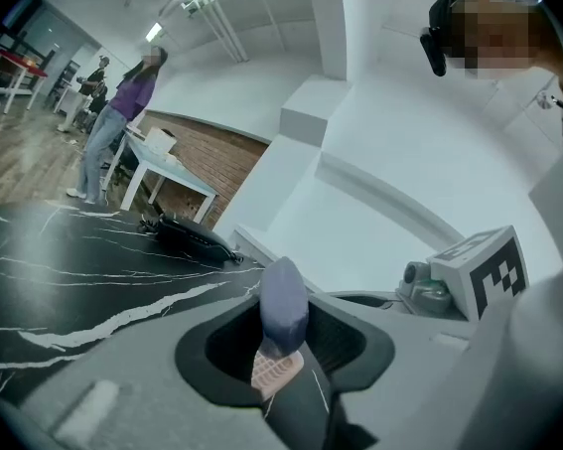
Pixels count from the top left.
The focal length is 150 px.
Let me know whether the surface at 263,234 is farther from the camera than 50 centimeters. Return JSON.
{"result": true}
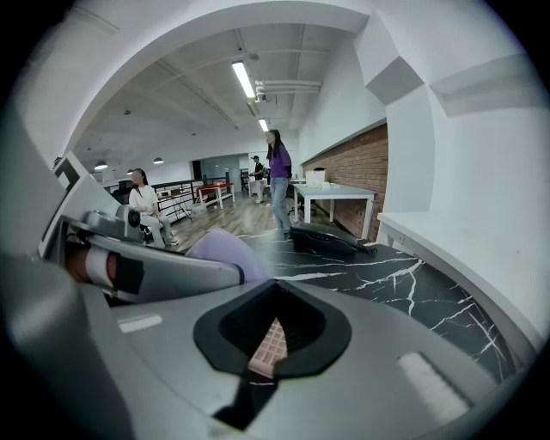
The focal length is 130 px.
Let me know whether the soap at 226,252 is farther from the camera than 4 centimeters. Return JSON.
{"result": true}
